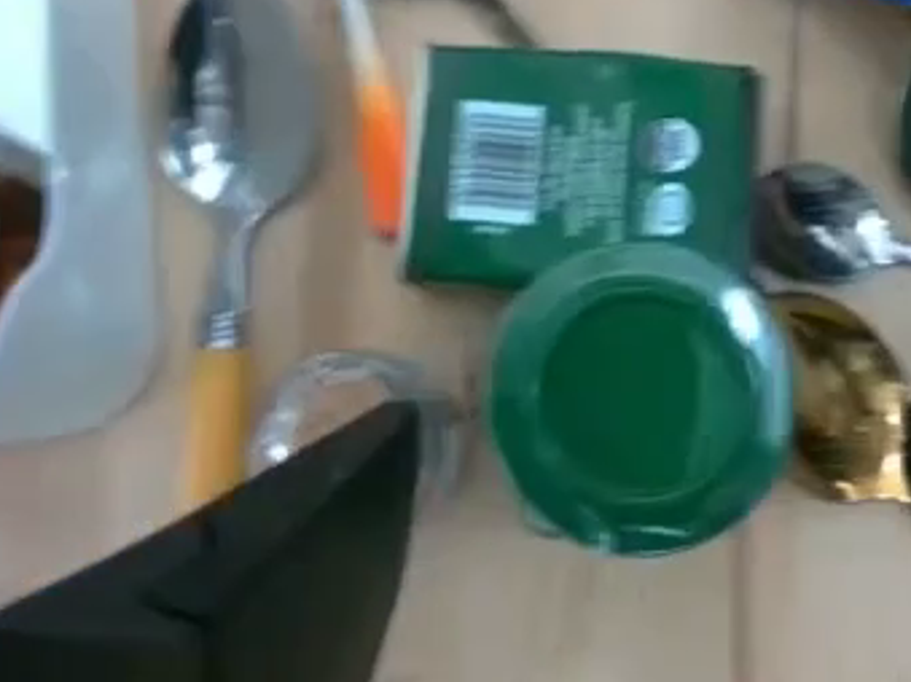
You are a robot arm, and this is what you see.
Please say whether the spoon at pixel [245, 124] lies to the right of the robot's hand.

No

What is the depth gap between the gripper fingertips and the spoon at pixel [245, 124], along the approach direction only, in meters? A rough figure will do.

0.12 meters

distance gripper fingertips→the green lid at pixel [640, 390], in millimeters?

14 millimeters

